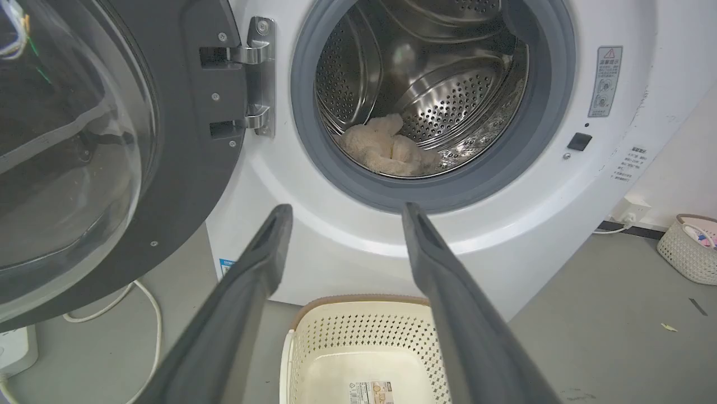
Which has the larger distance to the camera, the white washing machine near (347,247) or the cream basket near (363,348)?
the cream basket
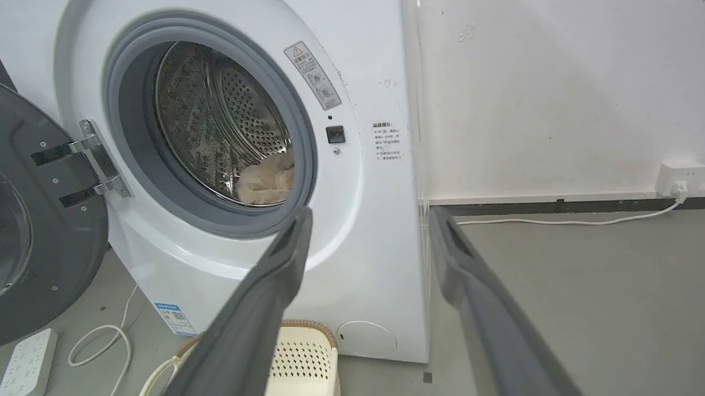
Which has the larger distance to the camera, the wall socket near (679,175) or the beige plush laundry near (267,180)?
the wall socket
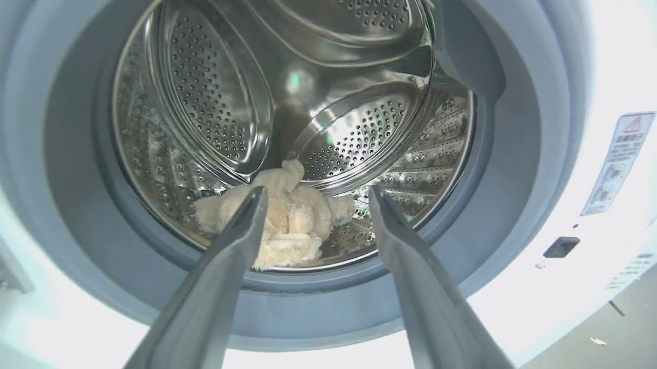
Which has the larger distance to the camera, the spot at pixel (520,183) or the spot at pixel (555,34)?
the spot at pixel (520,183)
